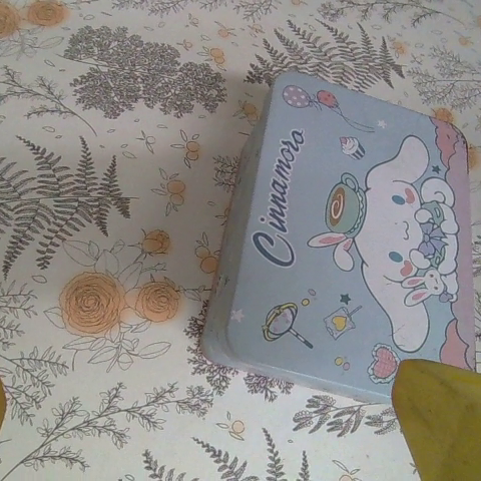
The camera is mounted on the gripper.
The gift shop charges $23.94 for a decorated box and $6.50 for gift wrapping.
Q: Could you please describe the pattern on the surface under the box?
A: It has a printed botanical pattern of dark fern-like leaves and orange flowers on a pale background.
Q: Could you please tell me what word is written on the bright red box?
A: The box is actually light blue rather than bright red, and the word on it is "Cinnamoro".
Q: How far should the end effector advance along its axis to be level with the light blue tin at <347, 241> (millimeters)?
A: 115 millimetres
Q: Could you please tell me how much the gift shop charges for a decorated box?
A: The gift shop charges $23.94 for a decorated box.
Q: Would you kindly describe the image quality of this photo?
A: Slightly soft and grainy, with muted colours.
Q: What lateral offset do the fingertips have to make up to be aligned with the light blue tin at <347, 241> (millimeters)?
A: right by 80 millimetres
